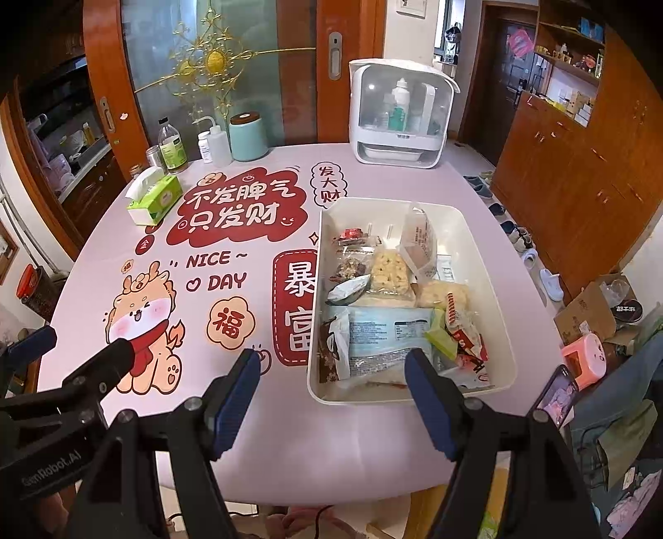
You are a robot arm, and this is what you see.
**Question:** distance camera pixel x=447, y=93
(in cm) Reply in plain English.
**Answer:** It's roughly 45.0 cm from the lens.

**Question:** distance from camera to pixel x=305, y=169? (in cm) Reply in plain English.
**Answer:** It's roughly 62.2 cm from the lens.

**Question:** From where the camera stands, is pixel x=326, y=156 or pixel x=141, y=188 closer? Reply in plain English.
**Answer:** Pretty sure it's pixel x=141, y=188.

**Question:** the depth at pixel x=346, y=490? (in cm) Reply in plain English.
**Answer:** Somewhere near 23.6 cm.

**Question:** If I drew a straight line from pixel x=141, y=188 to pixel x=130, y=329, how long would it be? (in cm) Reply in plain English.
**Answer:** I'd say 34.4 cm.

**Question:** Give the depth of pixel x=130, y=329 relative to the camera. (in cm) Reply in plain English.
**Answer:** Roughly 34.7 cm from the viewpoint.

